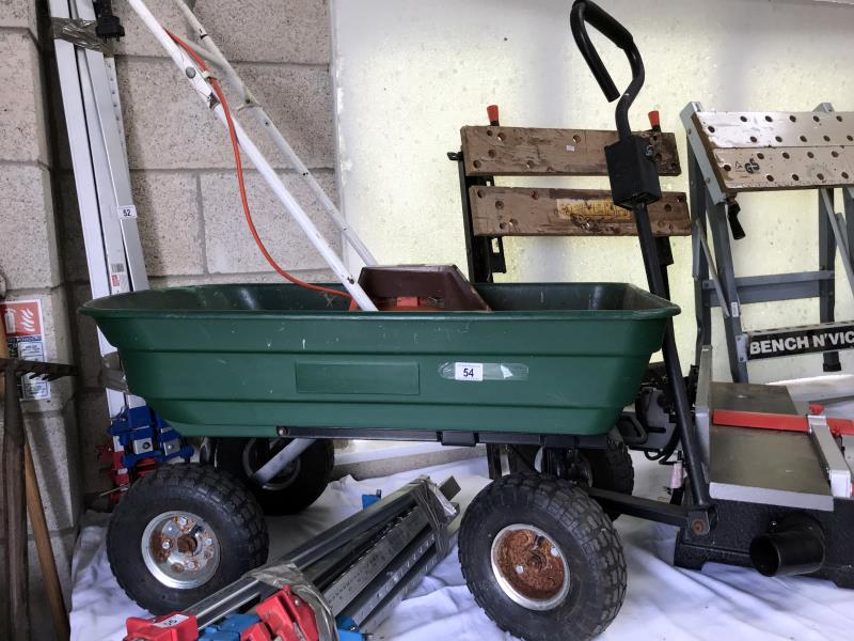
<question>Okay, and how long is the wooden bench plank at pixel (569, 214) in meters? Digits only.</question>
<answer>0.55</answer>
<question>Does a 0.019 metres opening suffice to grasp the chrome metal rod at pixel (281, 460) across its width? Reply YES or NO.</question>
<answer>NO.</answer>
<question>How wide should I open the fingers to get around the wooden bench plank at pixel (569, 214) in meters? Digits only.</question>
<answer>0.11</answer>
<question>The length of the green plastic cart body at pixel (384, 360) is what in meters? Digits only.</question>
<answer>0.85</answer>
